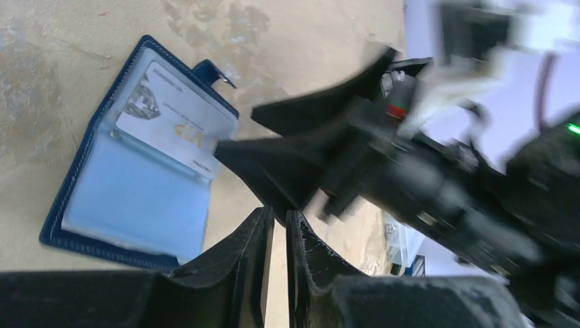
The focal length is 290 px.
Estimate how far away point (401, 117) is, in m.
0.155
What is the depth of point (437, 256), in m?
0.826
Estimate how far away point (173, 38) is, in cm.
23.2
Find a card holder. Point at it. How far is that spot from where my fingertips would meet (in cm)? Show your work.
Where the fingertips would meet: at (278, 215), depth: about 14.8 cm
Card holder: at (129, 190), depth: about 18.9 cm
Ahead = object depth - fingertip depth = 18.9 - 14.8 = 4.1 cm
Right of the fingertips: about -9.9 cm
Down from the fingertips: about -0.8 cm
Straight-line distance = sqrt(ahead^2 + right^2 + down^2) = sqrt(4.1^2 + (-9.9)^2 + (-0.8)^2) = 10.7 cm
